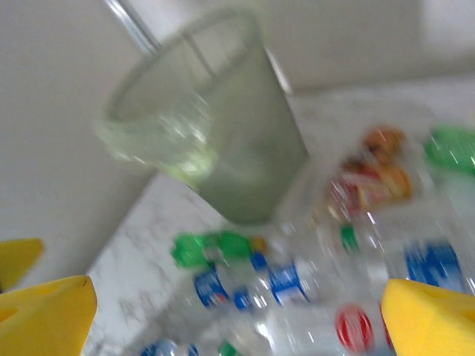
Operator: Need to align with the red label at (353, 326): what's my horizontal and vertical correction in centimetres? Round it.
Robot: right: 12 and down: 20
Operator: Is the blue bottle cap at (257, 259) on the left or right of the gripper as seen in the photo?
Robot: right
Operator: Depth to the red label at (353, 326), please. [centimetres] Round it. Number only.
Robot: 31
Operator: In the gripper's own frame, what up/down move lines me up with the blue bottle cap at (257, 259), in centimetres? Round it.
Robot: down: 23
